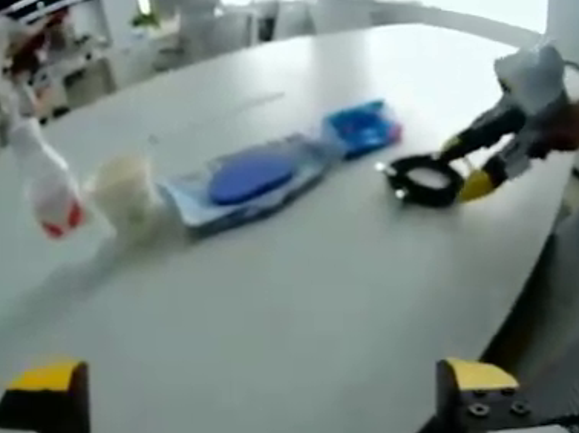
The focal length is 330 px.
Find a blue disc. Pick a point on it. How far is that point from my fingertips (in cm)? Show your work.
Where the fingertips would meet: pixel (251, 356), depth ≈ 12.4 cm
Blue disc: pixel (247, 176), depth ≈ 39.7 cm
Ahead = object depth − fingertip depth = 39.7 − 12.4 = 27.3 cm
Right of the fingertips ≈ -1.0 cm
Down from the fingertips ≈ -11.7 cm
Total distance = √(ahead² + right² + down²) = √(27.3² + (-1.0)² + (-11.7)²) = 29.7 cm
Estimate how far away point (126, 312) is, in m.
0.280
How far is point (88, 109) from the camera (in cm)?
87.9
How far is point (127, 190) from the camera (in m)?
0.307
